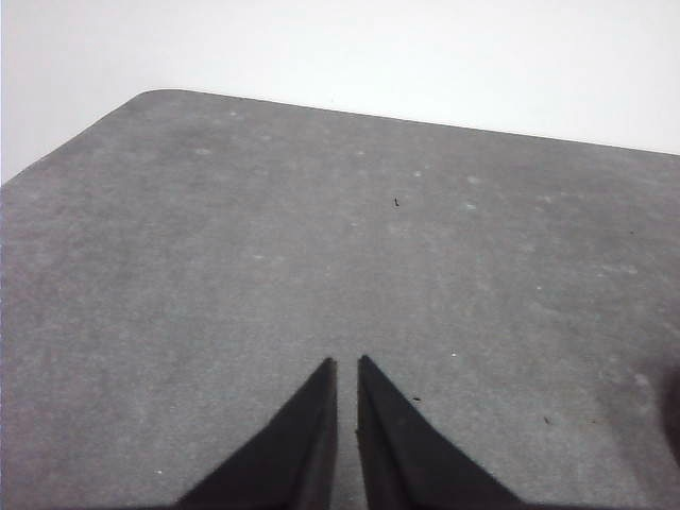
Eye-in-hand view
the spot at (x=14, y=47) observed depth: 65.0 cm
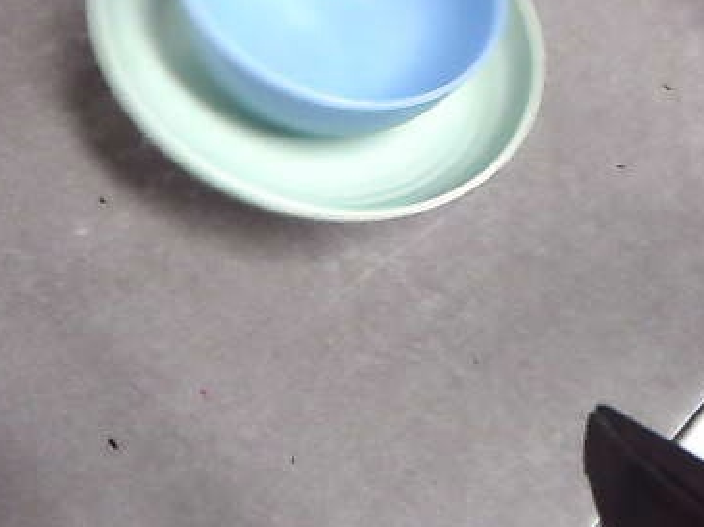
the spot at (x=251, y=408) observed depth: 37.2 cm
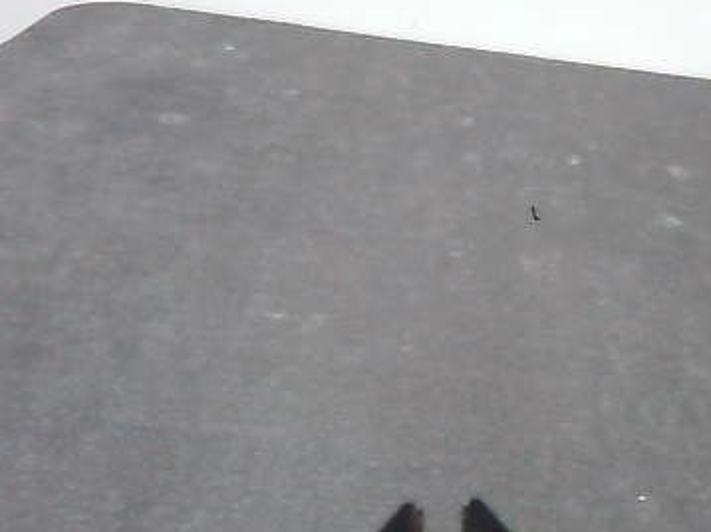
the spot at (x=394, y=282) observed depth: 40.0 cm
